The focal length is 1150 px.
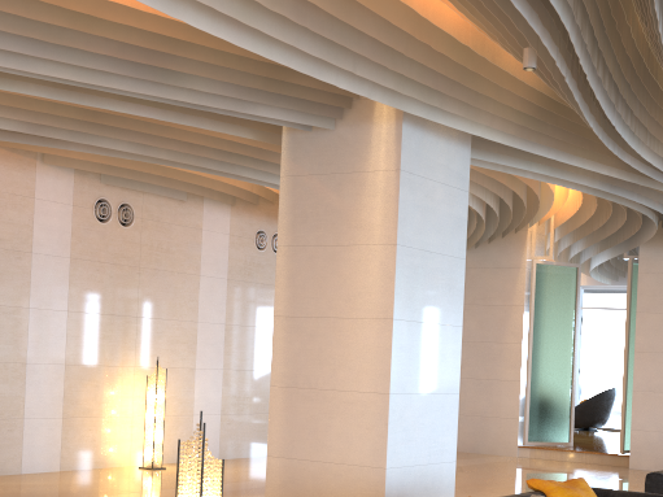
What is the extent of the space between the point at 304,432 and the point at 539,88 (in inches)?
142

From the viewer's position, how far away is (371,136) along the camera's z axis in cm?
990

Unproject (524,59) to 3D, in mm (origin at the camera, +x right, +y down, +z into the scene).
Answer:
(1284, -1249, 7753)

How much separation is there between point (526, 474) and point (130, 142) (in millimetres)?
7868

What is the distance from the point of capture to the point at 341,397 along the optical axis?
978 cm

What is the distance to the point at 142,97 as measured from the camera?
928 centimetres

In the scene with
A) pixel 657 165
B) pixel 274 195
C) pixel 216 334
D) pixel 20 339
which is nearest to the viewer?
pixel 657 165

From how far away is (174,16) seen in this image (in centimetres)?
704

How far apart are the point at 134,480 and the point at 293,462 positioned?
3873 millimetres

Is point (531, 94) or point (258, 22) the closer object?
point (258, 22)

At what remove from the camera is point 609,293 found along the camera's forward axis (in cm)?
2651

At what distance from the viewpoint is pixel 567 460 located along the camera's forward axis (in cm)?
1891

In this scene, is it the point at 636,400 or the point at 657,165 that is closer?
the point at 657,165

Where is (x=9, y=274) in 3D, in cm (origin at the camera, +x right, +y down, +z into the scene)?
(-370, 31, 1337)

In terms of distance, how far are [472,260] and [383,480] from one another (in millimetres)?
11161

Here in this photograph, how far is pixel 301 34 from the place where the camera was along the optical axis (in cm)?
791

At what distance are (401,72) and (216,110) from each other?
1.75 metres

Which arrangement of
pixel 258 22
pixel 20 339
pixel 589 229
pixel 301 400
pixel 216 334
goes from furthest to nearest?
pixel 589 229 > pixel 216 334 > pixel 20 339 > pixel 301 400 > pixel 258 22

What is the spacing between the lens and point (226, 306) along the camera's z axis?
16598mm

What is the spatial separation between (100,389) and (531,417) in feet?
26.7

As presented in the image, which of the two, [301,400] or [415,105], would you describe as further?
[301,400]

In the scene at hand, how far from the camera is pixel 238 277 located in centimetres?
1683

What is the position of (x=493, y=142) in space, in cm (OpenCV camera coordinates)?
(156, -101, 1114)
